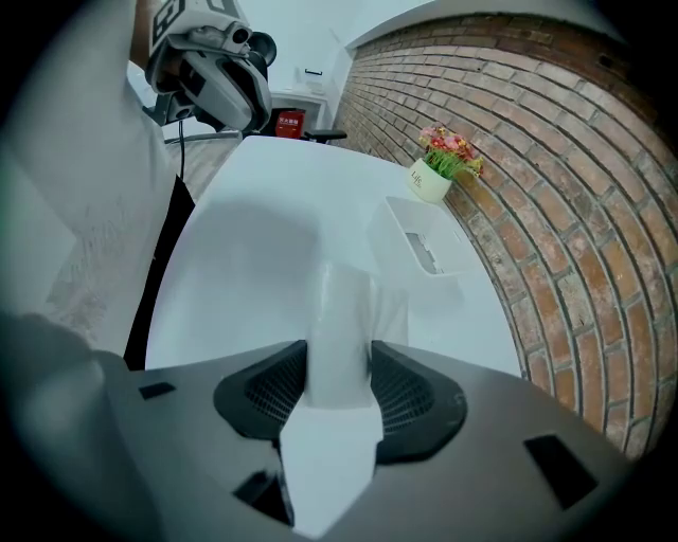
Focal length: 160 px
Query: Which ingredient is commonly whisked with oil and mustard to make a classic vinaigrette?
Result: Vinegar.
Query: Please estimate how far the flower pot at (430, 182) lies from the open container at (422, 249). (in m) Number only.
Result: 0.223
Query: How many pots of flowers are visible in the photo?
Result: One.
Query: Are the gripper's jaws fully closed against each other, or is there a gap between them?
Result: There is a gap; they are partly open.
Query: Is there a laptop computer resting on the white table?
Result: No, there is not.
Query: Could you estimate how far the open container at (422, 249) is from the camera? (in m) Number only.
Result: 0.264
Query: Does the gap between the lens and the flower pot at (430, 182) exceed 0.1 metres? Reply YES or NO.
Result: YES
